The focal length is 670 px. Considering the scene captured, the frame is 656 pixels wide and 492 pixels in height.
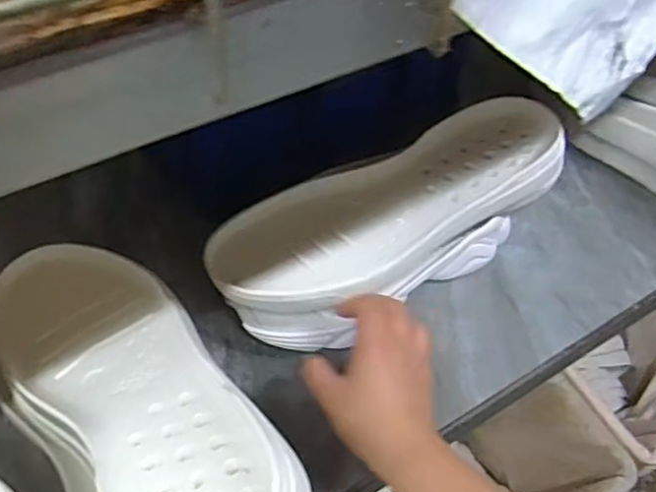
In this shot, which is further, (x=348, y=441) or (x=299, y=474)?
(x=348, y=441)

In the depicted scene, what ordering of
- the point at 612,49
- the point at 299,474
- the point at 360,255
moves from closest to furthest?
the point at 612,49
the point at 299,474
the point at 360,255

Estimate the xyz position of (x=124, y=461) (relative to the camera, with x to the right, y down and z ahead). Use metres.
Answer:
(-0.109, 0.116, 0.351)

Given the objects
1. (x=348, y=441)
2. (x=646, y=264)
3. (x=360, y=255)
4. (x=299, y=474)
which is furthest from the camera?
(x=646, y=264)

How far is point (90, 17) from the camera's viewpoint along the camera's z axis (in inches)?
5.28

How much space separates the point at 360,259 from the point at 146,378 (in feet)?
0.646

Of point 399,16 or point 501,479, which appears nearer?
point 399,16

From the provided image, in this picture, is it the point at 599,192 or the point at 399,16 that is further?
the point at 599,192

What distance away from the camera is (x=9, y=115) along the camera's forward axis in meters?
0.137

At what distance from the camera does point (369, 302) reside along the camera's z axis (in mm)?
481

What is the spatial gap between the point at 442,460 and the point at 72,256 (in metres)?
0.282

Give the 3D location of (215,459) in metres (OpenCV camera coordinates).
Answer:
(-0.057, 0.108, 0.333)

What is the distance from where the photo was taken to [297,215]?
542 millimetres

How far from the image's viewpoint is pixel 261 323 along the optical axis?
52.6 centimetres

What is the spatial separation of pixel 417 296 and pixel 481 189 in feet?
0.391

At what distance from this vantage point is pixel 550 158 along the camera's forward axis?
547mm

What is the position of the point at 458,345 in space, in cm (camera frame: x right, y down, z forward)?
(10.8, 8.4, 55.9)

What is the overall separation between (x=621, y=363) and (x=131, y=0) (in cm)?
149.4

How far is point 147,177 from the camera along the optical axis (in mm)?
685

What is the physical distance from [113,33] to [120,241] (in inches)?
19.41

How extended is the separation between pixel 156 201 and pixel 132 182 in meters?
0.039

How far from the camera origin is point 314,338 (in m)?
0.528

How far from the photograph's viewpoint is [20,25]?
12.7cm
